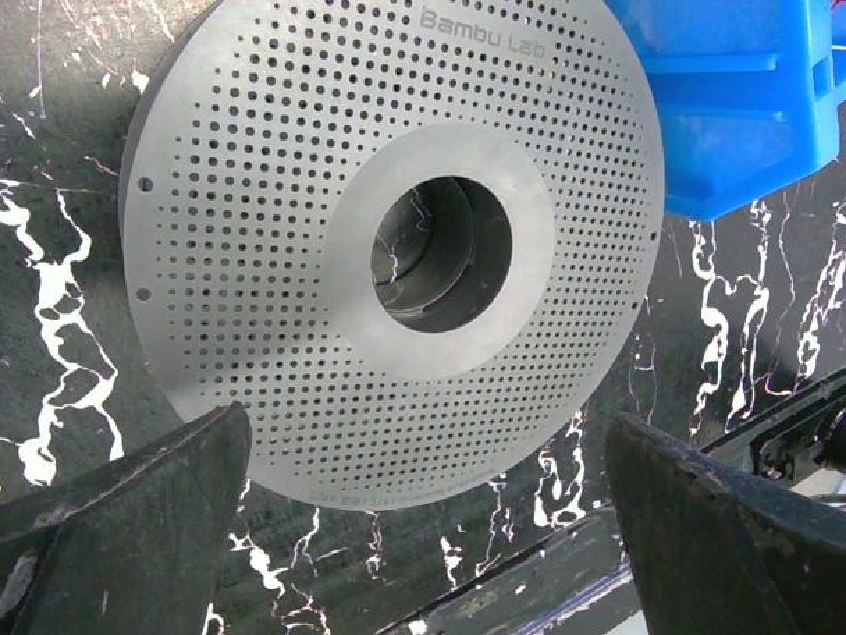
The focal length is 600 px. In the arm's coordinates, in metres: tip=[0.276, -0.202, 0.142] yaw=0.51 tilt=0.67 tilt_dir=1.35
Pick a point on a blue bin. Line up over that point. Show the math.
Blue bin: pixel (752, 77)
Spot straight below the gripper: (340, 333)
Offset right in the picture ≈ 0.143 m
Offset up in the picture ≈ 0.078 m
Picture right, in the arm's axes = (cos(yaw), sin(yaw)) = (cos(0.51), sin(0.51)) = (0.873, 0.488)
Picture up, in the arm's axes = (-sin(yaw), cos(yaw)) = (-0.488, 0.873)
Move = offset right * picture right + offset up * picture up = 0.143 * (0.873, 0.488) + 0.078 * (-0.488, 0.873) = (0.087, 0.138) m
Target = tip + move = (0.276, -0.202) + (0.087, 0.138) = (0.363, -0.064) m
Length of the move = sqrt(0.087^2 + 0.138^2) = 0.163 m
Lined up already (within 0.02 m)? 0.163 >= 0.02, so no
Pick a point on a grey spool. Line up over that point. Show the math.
Grey spool: pixel (436, 121)
Spot straight below the gripper: (340, 333)
Offset right in the picture ≈ 0.035 m
Offset up in the picture ≈ 0.064 m
Picture right, in the arm's axes = (cos(yaw), sin(yaw)) = (cos(0.51), sin(0.51)) = (0.873, 0.488)
Picture up, in the arm's axes = (-sin(yaw), cos(yaw)) = (-0.488, 0.873)
Move = offset right * picture right + offset up * picture up = 0.035 * (0.873, 0.488) + 0.064 * (-0.488, 0.873) = (-0.001, 0.073) m
Target = tip + move = (0.276, -0.202) + (-0.001, 0.073) = (0.275, -0.129) m
Length of the move = sqrt((-0.001)^2 + 0.073^2) = 0.073 m
Lined up already (within 0.02 m)? 0.073 >= 0.02, so no
